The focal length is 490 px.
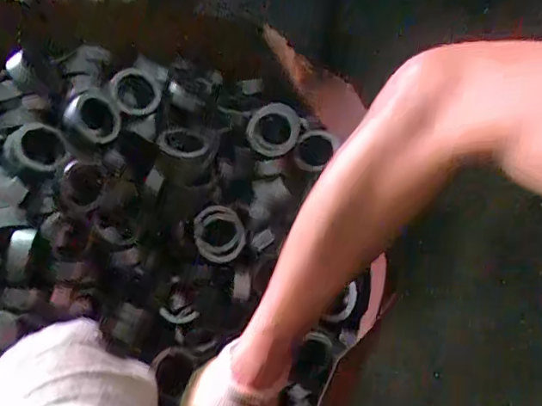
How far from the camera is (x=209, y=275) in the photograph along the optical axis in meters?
0.530

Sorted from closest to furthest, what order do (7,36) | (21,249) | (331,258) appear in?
(331,258)
(21,249)
(7,36)

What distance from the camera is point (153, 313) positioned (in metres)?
0.520

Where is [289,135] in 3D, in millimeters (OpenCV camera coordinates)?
(20, -73, 531)

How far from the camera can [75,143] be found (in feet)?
1.644

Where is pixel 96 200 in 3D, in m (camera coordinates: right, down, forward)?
(-0.179, -0.002, 0.501)

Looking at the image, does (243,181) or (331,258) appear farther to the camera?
(243,181)

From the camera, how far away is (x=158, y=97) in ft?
1.770

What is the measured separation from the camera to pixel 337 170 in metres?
0.323

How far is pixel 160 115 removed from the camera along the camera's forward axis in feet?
1.744

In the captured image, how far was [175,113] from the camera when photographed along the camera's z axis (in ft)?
1.755

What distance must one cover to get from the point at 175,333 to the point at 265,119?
252 mm

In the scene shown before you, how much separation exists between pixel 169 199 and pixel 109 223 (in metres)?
0.068

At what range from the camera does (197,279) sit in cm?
53.4

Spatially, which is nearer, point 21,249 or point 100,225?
point 21,249

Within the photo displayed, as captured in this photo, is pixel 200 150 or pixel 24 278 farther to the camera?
pixel 200 150

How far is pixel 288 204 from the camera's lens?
1.780 ft

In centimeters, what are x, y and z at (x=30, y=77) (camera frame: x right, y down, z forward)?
(-24.6, -12.8, 50.1)

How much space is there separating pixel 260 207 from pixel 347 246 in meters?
0.215

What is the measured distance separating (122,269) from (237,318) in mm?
130

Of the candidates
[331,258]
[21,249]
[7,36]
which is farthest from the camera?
[7,36]

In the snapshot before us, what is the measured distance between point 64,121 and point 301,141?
245 mm
